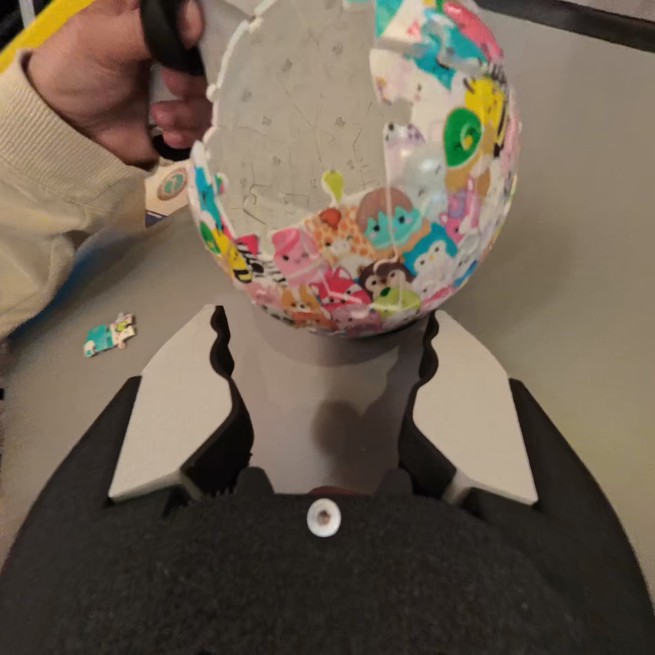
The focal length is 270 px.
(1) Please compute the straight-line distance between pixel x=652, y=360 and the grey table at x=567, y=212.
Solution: 87 mm
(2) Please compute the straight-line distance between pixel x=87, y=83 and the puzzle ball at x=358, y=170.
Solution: 221 mm
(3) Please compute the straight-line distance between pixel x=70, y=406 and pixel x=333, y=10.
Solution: 324 mm
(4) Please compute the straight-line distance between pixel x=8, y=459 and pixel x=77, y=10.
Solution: 560 mm
